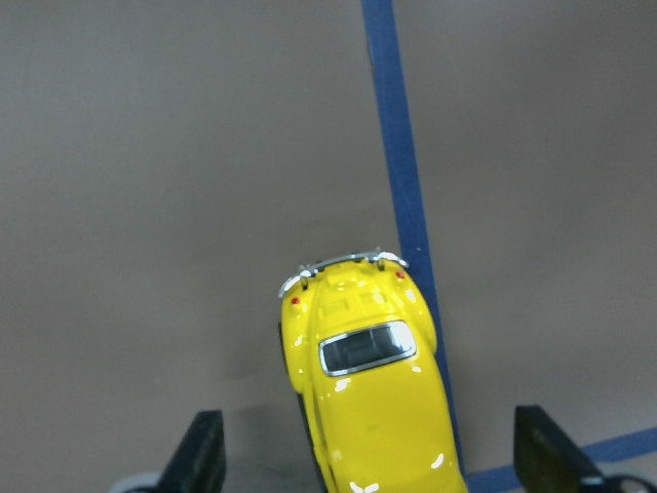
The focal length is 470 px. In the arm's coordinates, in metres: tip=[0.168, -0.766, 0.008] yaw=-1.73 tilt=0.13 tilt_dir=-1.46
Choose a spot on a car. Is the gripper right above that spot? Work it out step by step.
Car: at (359, 343)
Going straight down, the gripper lands at: (366, 421)
Error right in the image ≈ -0.007 m
Error up in the image ≈ 0.034 m
Image right, in the arm's axes = (cos(yaw), sin(yaw)) = (cos(-1.73), sin(-1.73)) = (-0.159, -0.987)
Image up, in the arm's axes = (-sin(yaw), cos(yaw)) = (0.987, -0.159)
Move = error right * image right + error up * image up = -0.007 * (-0.159, -0.987) + 0.034 * (0.987, -0.159) = (0.035, 0.002) m
Goal = tip + move = (0.168, -0.766) + (0.035, 0.002) = (0.203, -0.764) m
Length of the move = sqrt(0.035^2 + 0.002^2) = 0.035 m
Lined up (within 0.02 m)? 0.035 >= 0.02, so no
